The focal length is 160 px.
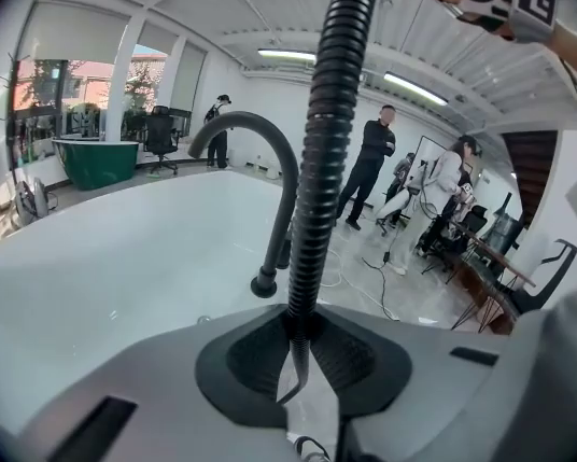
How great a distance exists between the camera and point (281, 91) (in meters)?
3.282

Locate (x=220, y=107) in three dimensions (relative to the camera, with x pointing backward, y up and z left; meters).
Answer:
(-2.660, 2.494, 1.407)

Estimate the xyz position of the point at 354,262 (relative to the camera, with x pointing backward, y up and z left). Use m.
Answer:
(-1.581, -0.327, -0.683)

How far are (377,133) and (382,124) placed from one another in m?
0.162

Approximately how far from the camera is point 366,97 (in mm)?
2741

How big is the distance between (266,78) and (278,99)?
28.54 inches

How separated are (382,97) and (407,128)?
0.937 metres

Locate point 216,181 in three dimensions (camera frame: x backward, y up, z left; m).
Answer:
(-0.987, 0.321, 0.469)

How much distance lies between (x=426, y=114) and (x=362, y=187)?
2636mm

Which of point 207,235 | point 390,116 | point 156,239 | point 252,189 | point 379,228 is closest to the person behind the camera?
point 156,239

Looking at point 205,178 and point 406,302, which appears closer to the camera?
point 205,178

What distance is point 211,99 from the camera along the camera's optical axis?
293.0cm

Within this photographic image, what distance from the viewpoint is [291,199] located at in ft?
0.773

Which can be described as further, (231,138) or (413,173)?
(231,138)

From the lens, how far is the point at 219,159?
332.9cm

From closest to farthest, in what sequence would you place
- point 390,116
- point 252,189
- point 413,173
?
point 252,189 < point 390,116 < point 413,173

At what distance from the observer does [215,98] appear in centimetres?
300.8

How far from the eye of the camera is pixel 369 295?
121.2cm

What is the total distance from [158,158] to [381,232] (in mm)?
4337

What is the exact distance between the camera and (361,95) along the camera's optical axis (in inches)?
107.18

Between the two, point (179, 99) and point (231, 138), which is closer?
point (179, 99)

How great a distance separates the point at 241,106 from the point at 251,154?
140.9 cm

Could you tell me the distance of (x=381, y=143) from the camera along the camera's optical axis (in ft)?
5.467
